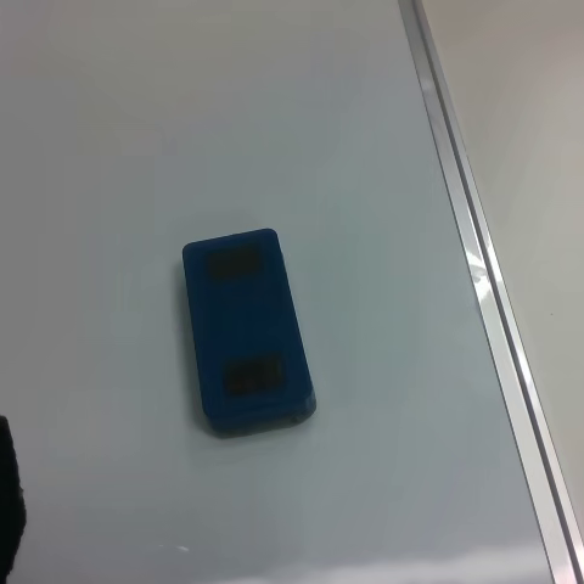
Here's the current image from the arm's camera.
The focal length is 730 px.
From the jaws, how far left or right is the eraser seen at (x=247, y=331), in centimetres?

I'd say 3.5 cm left.

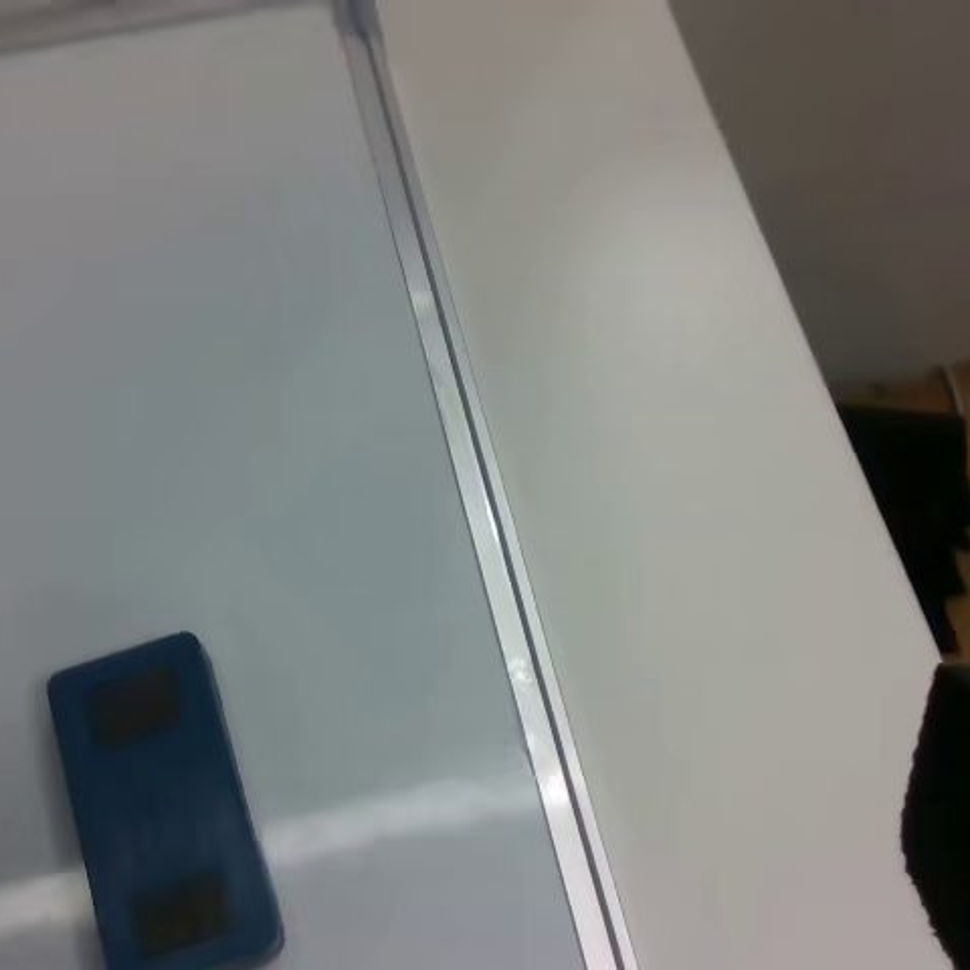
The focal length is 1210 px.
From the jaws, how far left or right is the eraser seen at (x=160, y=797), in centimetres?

I'd say 7.3 cm left.

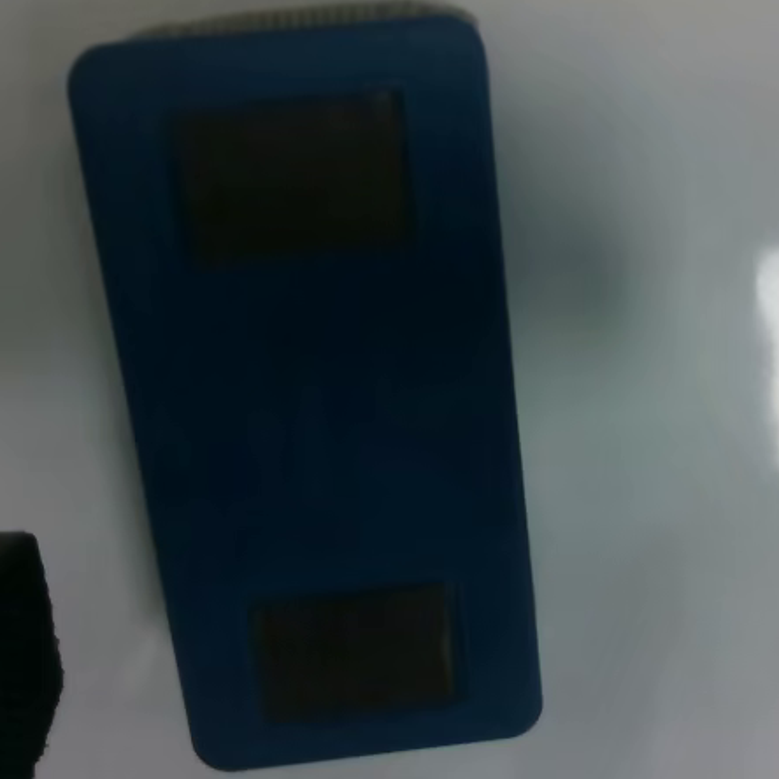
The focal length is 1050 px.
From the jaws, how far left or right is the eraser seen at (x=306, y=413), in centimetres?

I'd say 2.8 cm left.

